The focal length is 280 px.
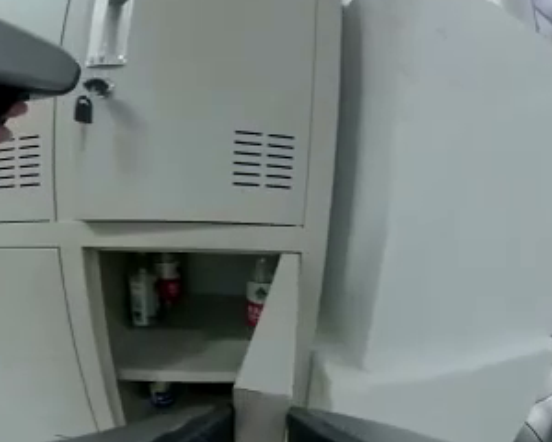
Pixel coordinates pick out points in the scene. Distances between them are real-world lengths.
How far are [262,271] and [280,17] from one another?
388 millimetres

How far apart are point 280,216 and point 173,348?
31.9cm

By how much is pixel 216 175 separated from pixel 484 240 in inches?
13.69

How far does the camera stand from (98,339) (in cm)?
30.6

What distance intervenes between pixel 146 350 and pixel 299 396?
276 mm

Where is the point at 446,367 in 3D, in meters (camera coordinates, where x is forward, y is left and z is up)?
(0.324, -0.246, -0.198)

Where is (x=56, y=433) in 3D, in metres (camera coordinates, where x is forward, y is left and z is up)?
(0.292, 0.364, -0.331)

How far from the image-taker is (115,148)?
0.271 meters

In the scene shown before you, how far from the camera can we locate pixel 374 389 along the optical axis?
0.289m

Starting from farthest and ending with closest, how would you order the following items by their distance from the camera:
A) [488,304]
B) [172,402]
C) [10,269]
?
[172,402], [488,304], [10,269]

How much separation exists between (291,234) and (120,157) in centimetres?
20.8

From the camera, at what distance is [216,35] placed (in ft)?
0.931

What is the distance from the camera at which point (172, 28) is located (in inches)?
10.71

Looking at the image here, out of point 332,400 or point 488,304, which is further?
point 488,304

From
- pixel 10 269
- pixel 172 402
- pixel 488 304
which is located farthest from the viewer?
pixel 172 402

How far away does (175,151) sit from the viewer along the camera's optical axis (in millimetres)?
288

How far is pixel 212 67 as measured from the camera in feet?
0.942

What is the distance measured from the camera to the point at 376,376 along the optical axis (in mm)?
301

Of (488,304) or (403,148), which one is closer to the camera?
(403,148)

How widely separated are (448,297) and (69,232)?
18.70 inches

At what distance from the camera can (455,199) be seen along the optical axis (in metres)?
0.305

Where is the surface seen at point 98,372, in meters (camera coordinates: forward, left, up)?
(0.302, 0.246, -0.200)
